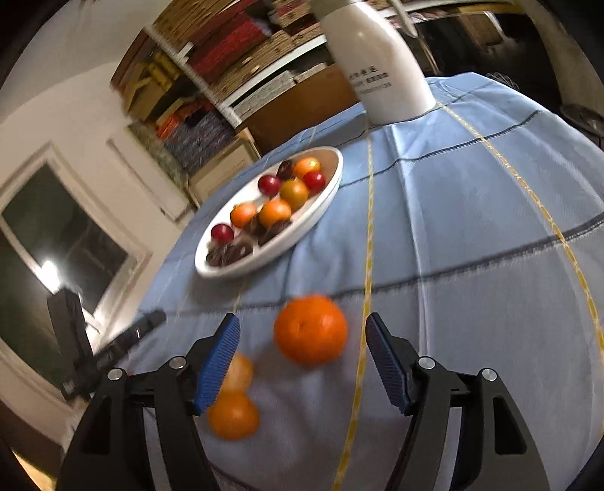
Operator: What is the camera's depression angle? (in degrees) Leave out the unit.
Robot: 33
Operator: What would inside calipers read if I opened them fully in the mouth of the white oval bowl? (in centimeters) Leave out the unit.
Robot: 24.2
